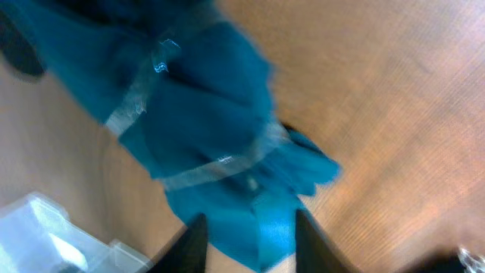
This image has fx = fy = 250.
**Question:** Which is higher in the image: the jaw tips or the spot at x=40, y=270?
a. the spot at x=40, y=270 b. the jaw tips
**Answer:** b

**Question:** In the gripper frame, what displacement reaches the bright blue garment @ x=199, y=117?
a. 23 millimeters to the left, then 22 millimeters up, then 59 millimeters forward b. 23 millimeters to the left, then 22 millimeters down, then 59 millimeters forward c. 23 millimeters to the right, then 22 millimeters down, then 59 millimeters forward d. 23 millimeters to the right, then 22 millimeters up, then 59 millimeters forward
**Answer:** a

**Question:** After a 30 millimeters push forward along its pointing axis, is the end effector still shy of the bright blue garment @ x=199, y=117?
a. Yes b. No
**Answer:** a

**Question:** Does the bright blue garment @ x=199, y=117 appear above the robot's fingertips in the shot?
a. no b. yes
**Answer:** b

